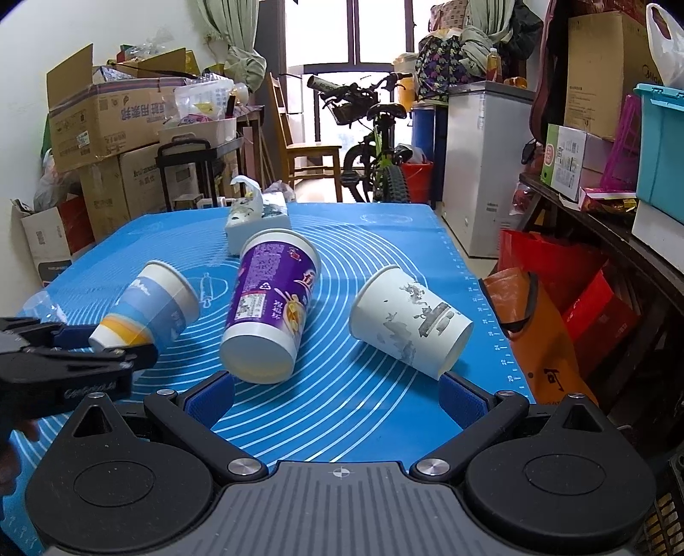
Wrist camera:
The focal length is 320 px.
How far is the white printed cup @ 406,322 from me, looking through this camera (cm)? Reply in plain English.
The distance between the lens and the white printed cup @ 406,322 is 21.7 cm.
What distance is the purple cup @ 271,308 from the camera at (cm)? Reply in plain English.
The range from the camera to the purple cup @ 271,308 is 21.8 cm.
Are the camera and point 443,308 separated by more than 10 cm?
yes
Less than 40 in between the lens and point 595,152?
yes
